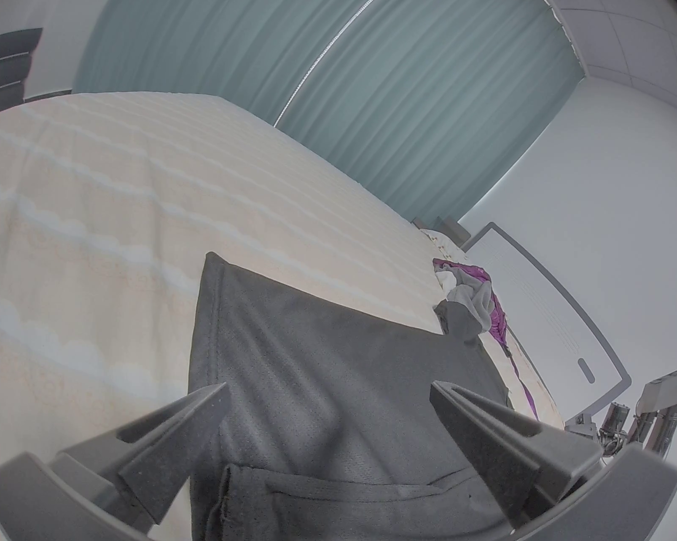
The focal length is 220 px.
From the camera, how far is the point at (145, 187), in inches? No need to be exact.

Looks like 6 inches.

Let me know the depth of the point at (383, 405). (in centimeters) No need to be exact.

I'd say 17 centimeters.

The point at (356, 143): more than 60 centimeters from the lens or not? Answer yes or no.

Yes

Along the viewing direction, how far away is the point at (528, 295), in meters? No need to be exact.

It's 1.15 meters away.

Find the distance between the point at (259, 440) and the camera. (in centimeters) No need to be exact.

Depth: 9 centimeters.

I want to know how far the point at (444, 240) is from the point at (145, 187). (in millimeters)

Straight line: 1577 millimeters.

